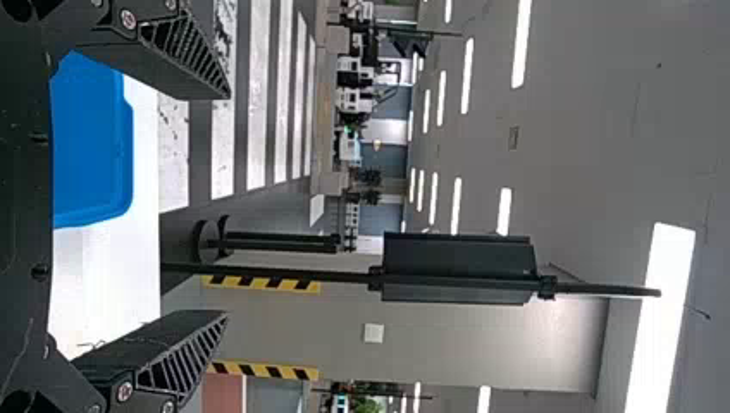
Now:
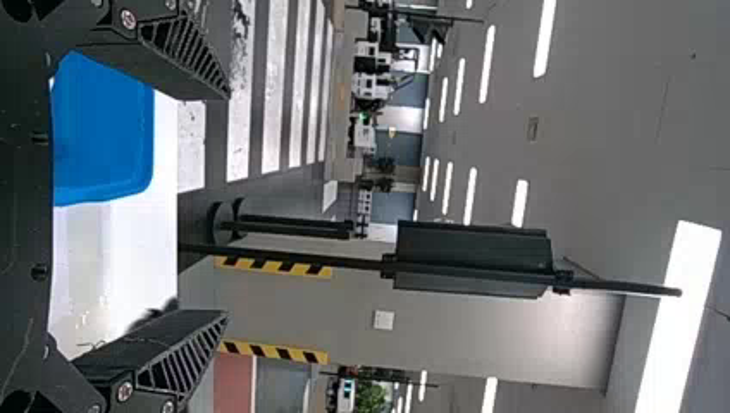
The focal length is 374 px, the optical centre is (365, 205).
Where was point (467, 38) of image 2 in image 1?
[447, 52]
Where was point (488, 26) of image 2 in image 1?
[466, 40]
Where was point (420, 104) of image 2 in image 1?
[404, 116]
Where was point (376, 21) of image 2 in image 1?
[357, 37]
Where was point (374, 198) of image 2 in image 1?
[361, 211]
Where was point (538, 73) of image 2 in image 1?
[516, 84]
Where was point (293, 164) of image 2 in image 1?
[279, 179]
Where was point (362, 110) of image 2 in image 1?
[346, 124]
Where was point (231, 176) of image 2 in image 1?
[216, 193]
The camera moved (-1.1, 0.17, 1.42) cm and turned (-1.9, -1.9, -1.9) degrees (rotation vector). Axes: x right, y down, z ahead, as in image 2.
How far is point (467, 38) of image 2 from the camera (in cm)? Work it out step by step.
In image 1: (447, 52)
Lens distortion: small
With the camera's turn undone = (447, 52) rotated by (1.9, 1.9, 1.9) degrees = (467, 39)
Parallax in y = 39 - 38 = 1 px, too small to triangulate
Depth by eye: about 801.0 cm
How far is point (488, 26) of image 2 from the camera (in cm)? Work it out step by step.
In image 1: (466, 40)
Lens distortion: small
With the camera's turn undone = (466, 40) rotated by (1.9, 1.9, 1.9) degrees = (487, 27)
Parallax in x = 487 - 488 = -1 px, too small to triangulate
Depth by eye: about 656.1 cm
